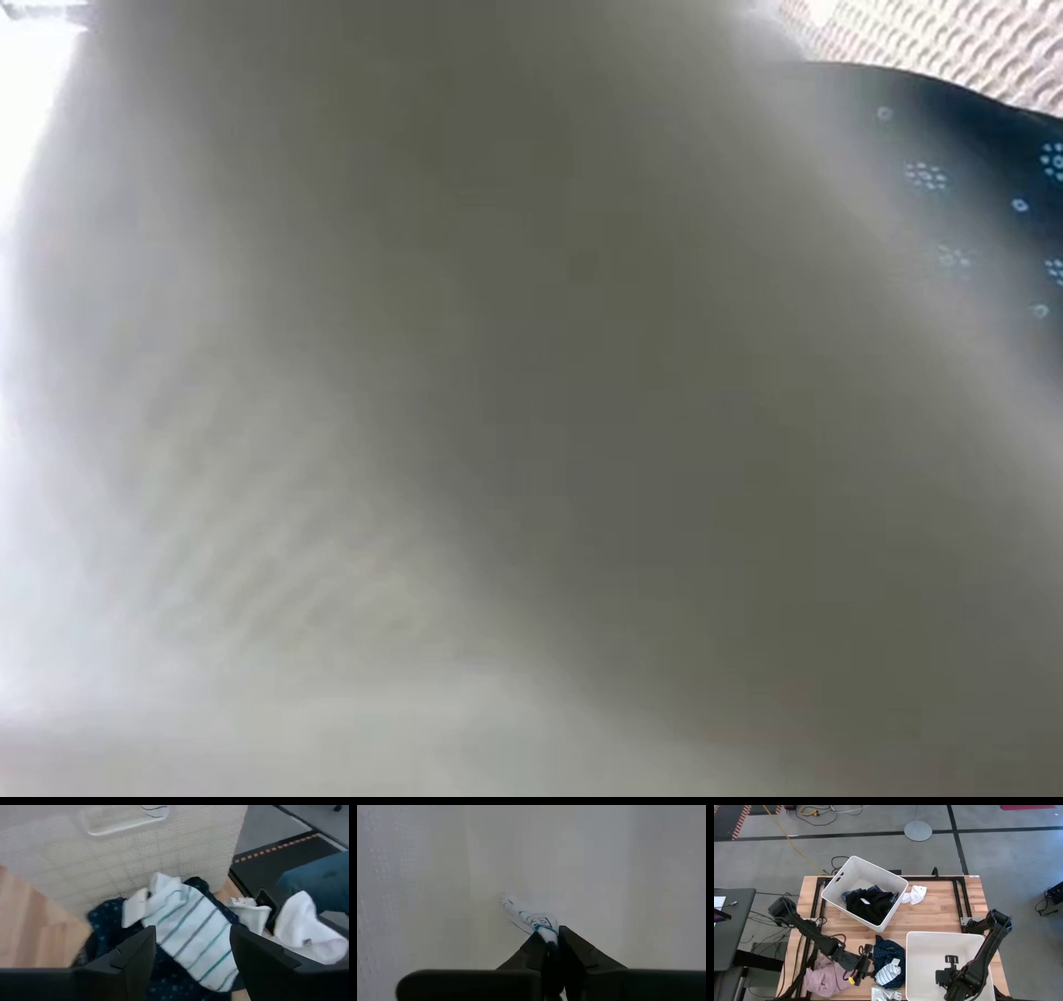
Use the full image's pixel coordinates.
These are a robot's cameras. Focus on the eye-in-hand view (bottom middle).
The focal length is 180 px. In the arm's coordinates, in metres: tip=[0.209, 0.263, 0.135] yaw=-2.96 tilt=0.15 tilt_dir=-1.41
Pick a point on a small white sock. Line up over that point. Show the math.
Small white sock: pixel (547, 934)
Spot straight below the gripper: (540, 896)
Offset right in the image: about -0.004 m
Offset up in the image: about 0.008 m, after correcting for the viewing angle (in raw pixels, the point is below the landing spot)
Image right, in the arm's axes = (cos(yaw), sin(yaw)) = (cos(-2.96), sin(-2.96)) = (-0.984, -0.181)
Image up, in the arm's axes = (-sin(yaw), cos(yaw)) = (0.181, -0.984)
Move = offset right * image right + offset up * image up = -0.004 * (-0.984, -0.181) + 0.008 * (0.181, -0.984) = (0.005, -0.007) m
Goal = tip + move = (0.209, 0.263) + (0.005, -0.007) = (0.214, 0.256) m
Distance to move = sqrt(0.005^2 + (-0.007)^2) = 0.009 m
Lined up before the move (within 0.02 m)? 0.009 < 0.02, so yes
